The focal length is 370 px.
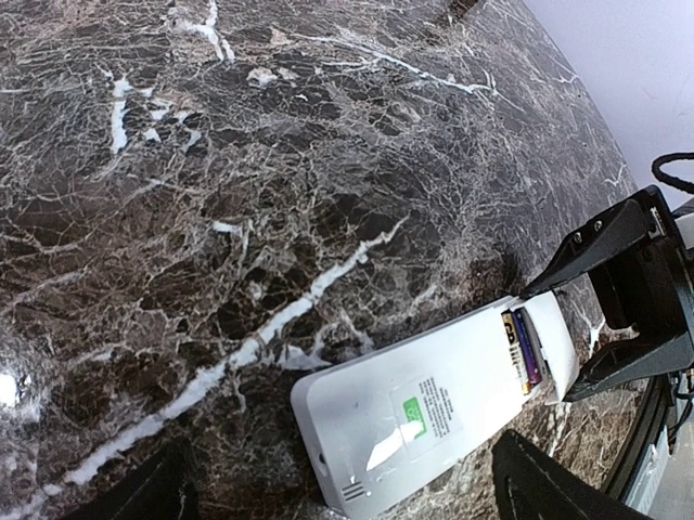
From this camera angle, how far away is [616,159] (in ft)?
1.45

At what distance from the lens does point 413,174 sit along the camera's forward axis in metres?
0.19

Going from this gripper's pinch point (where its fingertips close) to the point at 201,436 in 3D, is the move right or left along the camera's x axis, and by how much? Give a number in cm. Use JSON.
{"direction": "left", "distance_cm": 4.7}

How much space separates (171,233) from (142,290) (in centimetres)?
2.3

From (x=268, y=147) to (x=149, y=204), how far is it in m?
0.06

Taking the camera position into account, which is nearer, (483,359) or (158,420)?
(158,420)

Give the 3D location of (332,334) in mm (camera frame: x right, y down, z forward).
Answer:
(-2, 28, 139)

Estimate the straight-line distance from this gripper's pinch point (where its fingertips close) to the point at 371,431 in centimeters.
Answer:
2.4

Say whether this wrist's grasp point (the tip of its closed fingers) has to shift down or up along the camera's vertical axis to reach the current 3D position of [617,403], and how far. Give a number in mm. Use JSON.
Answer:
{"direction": "down", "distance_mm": 67}

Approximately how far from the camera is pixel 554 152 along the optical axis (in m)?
0.30

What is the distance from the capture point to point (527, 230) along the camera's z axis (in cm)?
22.9

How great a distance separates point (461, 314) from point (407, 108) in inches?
4.81

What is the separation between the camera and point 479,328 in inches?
6.07

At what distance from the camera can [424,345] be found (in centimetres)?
13.7

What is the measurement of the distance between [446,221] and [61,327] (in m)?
0.18

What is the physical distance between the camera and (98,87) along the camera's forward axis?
0.12m

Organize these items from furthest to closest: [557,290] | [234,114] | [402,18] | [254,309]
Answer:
1. [402,18]
2. [557,290]
3. [234,114]
4. [254,309]

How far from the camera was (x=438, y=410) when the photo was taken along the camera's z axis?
0.13 m

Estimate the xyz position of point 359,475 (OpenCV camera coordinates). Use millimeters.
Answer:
(7, 70, 108)

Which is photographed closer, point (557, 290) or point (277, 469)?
point (277, 469)

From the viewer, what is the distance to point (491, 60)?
0.998ft

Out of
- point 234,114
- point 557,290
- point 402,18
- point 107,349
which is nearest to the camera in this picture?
point 107,349

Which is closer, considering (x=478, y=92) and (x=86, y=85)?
(x=86, y=85)

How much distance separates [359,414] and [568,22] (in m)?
0.80

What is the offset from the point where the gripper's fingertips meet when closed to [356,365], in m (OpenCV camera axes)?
(0.004, -0.019, 0.028)

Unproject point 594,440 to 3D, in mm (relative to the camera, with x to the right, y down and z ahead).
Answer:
(191, 133, 208)

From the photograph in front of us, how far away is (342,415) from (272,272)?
57 mm
